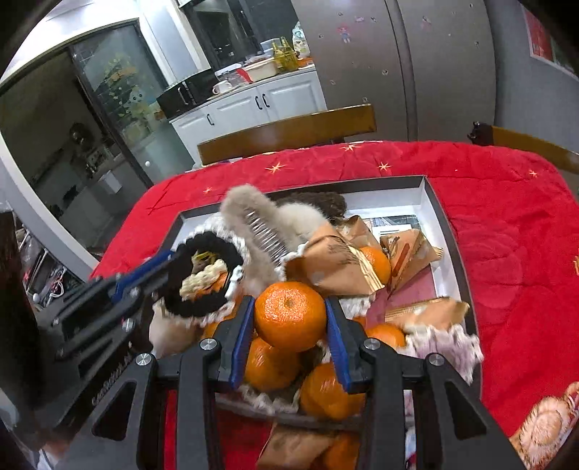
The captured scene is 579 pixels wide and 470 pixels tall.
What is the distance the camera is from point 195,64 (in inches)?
54.22

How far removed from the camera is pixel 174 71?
1.431 metres

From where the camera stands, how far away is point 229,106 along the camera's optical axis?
1.382m

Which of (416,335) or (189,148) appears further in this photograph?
(189,148)

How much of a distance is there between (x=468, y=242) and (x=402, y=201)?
0.085m

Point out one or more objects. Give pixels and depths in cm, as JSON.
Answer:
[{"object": "orange mandarin", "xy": [289, 316], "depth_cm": 10.1}]

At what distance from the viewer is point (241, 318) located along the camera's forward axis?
0.091 metres

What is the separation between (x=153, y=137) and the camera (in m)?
1.548

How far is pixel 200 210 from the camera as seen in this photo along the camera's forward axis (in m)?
0.280

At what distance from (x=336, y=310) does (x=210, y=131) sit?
1.882 meters

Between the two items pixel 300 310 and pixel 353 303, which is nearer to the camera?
pixel 300 310

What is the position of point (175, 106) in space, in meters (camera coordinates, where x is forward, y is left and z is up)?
(1.394, 0.935, 1.146)

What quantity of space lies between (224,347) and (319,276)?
0.254 feet

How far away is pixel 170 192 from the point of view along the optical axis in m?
0.447

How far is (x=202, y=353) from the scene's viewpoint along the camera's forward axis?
0.067 m

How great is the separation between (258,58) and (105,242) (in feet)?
9.376

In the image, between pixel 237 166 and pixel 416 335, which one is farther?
pixel 237 166

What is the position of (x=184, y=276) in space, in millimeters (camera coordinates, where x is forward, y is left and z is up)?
(142, 73, -22)
